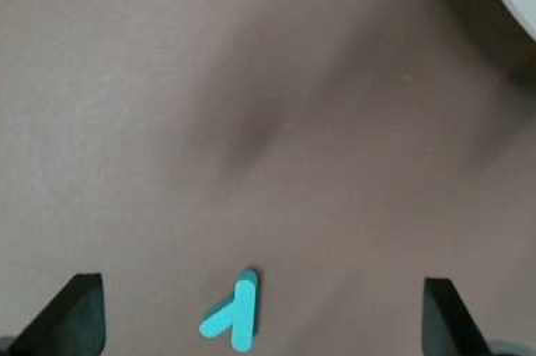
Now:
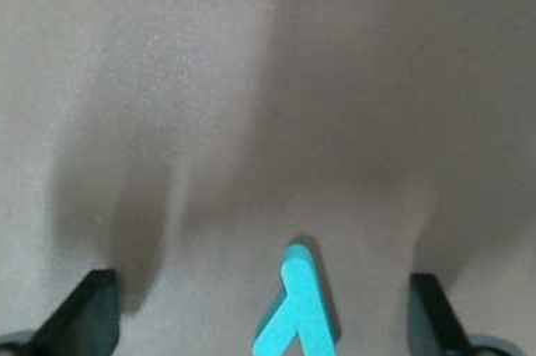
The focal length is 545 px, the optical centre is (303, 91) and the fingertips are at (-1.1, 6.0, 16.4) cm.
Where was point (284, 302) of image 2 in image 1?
[231, 303]
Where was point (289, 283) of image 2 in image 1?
[238, 293]
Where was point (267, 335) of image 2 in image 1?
[212, 320]
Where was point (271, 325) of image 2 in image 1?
[217, 315]
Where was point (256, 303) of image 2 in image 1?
[211, 297]
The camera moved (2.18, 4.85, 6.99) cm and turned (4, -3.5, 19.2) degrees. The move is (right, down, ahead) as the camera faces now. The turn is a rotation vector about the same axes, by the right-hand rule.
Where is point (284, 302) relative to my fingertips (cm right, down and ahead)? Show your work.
Same point in image 1: (231, 303)
Lens distortion: small
With the camera's turn undone = (231, 303) rotated by (-4, 3.5, -19.2) degrees = (344, 354)
Disparity in x = 344 − 284 = 60 px
Pixels from centre = 344 − 303 = 41 px
Depth = (focal length × move right − pixels from centre × move ahead) / disparity = (545 × 2.18 − 41 × 6.99) / 60 = (1188.1 − 286.59) / 60 = 901.51 / 60 = 15.0 cm
Right of the camera = (x − centre x) × depth / focal length = (284 − 303) × 15.0 / 545 = -0.5 cm
Down from the camera = (y − centre y) × depth / focal length = (302 − 91) × 15.0 / 545 = 5.8 cm
From the fingertips = (right, down, depth) − fingertips = (-0.5, 5.8, 15.0) − (-1.1, 6.0, 16.4) = (0.6, -0.2, -1.4) cm
Between the fingers? yes
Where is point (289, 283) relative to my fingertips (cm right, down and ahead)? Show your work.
Same point in image 1: (238, 293)
Lens distortion: small
With the camera's turn undone = (238, 293) rotated by (-4, 3.5, -19.2) degrees = (348, 341)
Disparity in x = 348 − 289 = 59 px
Pixels from centre = 348 − 303 = 45 px
Depth = (focal length × move right − pixels from centre × move ahead) / disparity = (545 × 2.18 − 45 × 6.99) / 59 = (1188.1 − 314.55) / 59 = 873.55 / 59 = 14.8 cm
Right of the camera = (x − centre x) × depth / focal length = (289 − 303) × 14.8 / 545 = -0.4 cm
Down from the camera = (y − centre y) × depth / focal length = (283 − 91) × 14.8 / 545 = 5.2 cm
From the fingertips = (right, down, depth) − fingertips = (-0.4, 5.2, 14.8) − (-1.1, 6.0, 16.4) = (0.7, -0.8, -1.6) cm
Between the fingers? yes
